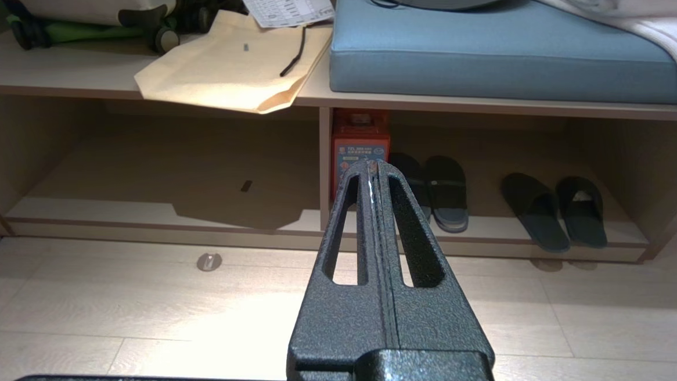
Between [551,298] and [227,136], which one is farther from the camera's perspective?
[227,136]

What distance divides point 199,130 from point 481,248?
920mm

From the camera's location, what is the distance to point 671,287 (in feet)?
2.99

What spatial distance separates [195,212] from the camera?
95.7 cm

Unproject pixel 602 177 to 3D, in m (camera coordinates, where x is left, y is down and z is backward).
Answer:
(-0.768, -0.038, -1.085)

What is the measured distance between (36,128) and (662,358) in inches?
62.79

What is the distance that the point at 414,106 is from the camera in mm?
700

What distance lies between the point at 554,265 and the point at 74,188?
1281 mm

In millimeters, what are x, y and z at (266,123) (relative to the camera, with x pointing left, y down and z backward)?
(241, -224, -1258)

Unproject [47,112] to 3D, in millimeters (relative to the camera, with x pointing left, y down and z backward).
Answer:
(815, -219, -1043)

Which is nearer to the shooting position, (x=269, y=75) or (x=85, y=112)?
(x=269, y=75)

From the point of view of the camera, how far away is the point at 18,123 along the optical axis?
95.6 centimetres

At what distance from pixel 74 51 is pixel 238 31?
0.36 meters

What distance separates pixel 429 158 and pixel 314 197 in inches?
14.30

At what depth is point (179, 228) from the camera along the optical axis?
0.93 metres

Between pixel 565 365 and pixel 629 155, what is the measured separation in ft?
1.94

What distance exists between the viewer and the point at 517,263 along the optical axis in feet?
3.12

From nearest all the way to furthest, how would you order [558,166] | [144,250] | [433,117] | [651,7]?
[651,7], [144,250], [558,166], [433,117]

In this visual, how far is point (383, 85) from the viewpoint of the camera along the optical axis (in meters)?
0.70

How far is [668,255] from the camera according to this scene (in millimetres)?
983

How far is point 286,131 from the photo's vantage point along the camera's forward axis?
1.23m

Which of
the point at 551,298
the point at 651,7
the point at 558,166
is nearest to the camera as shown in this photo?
the point at 651,7

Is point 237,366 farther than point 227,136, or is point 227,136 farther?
point 227,136
